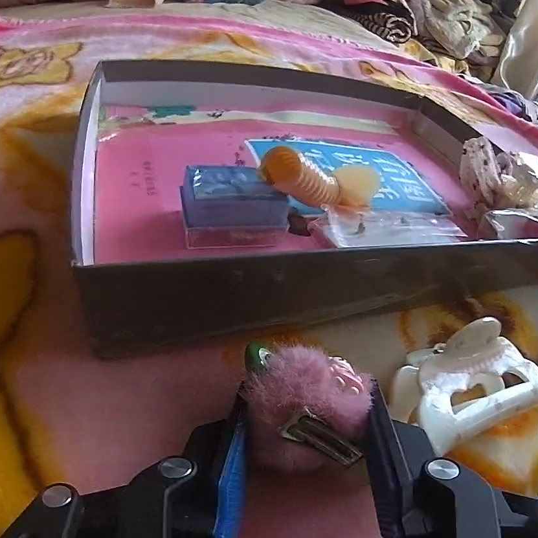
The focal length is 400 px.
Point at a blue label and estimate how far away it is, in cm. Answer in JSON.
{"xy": [403, 190], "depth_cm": 24.8}
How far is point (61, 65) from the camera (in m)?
0.30
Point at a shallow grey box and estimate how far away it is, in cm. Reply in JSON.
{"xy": [154, 304], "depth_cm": 10.7}
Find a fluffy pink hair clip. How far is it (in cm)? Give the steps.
Position in the image: (309, 404)
Edge pixels: (247, 406), (368, 413)
Size in pixels = √((368 - 247)² + (413 - 406)²) = 121 px
Actual size ≈ 3.2 cm
Depth = focal length × actual size / size in pixels = 400 × 3.2 / 121 = 10.6 cm
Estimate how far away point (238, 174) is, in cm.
16.5
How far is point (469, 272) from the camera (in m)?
0.17
